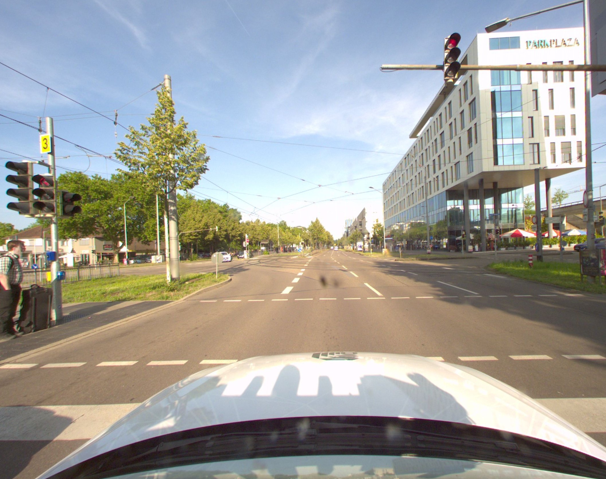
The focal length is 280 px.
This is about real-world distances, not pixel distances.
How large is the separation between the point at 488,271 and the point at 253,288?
11.6m

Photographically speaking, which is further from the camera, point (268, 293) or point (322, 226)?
point (322, 226)

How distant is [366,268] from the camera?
57.9ft

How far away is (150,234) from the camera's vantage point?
5121 cm

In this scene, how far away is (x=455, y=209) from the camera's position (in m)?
46.1

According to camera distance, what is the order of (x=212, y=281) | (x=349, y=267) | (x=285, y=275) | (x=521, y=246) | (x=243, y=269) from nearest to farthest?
1. (x=212, y=281)
2. (x=285, y=275)
3. (x=349, y=267)
4. (x=243, y=269)
5. (x=521, y=246)

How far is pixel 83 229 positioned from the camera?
51126 millimetres

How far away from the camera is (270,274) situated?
16033mm

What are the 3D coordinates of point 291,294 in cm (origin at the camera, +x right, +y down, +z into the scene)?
(-31, 174, 888)

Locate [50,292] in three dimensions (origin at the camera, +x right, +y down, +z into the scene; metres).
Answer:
(-4.95, 1.05, 6.05)

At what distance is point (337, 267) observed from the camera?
20028 mm

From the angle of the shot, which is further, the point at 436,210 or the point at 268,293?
the point at 436,210

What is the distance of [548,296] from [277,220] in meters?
39.6

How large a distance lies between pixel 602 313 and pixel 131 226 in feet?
202

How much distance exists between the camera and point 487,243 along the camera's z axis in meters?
41.0

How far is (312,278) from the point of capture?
13.3m

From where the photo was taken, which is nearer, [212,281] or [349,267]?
[212,281]

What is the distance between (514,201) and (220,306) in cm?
5430

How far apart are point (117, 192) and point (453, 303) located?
5492cm

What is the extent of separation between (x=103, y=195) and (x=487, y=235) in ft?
199

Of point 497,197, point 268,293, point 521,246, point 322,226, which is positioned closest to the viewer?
point 268,293

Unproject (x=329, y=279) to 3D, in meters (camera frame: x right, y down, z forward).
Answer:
(1.27, 1.79, 12.63)

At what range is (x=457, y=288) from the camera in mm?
8934
